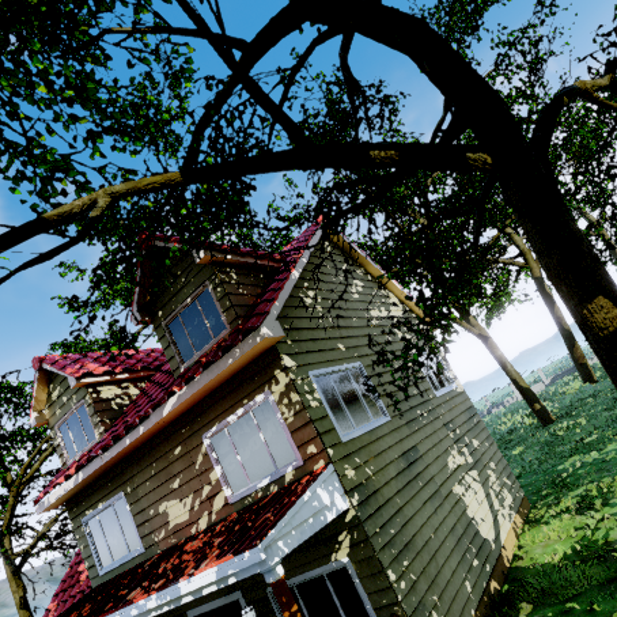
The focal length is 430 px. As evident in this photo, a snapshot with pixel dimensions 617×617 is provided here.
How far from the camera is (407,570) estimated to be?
661cm

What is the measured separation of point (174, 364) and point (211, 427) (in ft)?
4.97

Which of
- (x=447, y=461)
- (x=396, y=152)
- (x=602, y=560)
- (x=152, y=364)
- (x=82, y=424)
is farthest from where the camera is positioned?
(x=152, y=364)

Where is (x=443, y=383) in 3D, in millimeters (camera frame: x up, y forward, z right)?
(-2282, 12461, 4048)

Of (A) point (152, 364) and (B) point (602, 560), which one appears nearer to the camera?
(B) point (602, 560)

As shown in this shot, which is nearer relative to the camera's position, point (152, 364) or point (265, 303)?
point (265, 303)

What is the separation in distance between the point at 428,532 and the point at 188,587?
4.28m

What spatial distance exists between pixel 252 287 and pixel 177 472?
4047 millimetres

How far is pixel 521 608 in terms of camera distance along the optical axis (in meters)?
7.21

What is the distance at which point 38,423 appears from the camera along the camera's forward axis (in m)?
11.6

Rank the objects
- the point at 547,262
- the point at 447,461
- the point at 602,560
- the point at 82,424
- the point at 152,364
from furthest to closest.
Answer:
1. the point at 152,364
2. the point at 82,424
3. the point at 447,461
4. the point at 602,560
5. the point at 547,262

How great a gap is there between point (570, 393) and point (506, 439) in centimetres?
631

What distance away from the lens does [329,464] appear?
6763 millimetres

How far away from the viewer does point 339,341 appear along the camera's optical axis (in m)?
9.22

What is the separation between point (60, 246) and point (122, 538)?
821 cm

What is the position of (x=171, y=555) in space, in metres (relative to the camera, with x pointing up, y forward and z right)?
(-4.53, 7.94, -2.46)

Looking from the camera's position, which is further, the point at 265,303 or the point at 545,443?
the point at 545,443

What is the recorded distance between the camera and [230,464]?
818cm

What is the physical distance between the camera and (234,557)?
5.24 meters

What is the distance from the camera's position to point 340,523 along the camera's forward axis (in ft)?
22.0

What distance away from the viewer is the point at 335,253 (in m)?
11.7

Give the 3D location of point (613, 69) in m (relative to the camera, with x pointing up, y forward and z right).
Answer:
(3.22, 5.74, 4.15)

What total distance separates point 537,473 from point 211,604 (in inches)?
483
